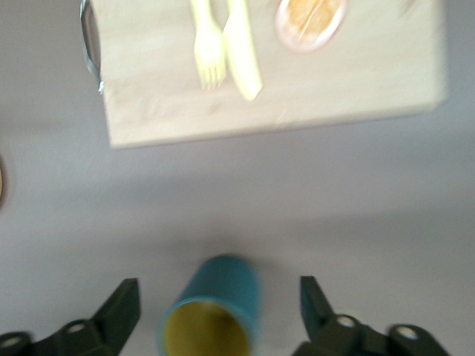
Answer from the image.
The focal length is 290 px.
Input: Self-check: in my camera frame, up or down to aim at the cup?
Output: Move the hand down.
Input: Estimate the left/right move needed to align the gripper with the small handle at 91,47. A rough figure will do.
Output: Probably 15 centimetres left.
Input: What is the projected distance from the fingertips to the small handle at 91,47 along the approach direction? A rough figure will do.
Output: About 17 centimetres along the axis.
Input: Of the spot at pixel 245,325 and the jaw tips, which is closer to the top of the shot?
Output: The jaw tips are nearer the top of the shot than the spot at pixel 245,325.
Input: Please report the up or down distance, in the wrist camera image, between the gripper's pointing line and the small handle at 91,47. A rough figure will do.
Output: The small handle at 91,47 is 19 centimetres up.
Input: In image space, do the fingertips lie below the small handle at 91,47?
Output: Yes.
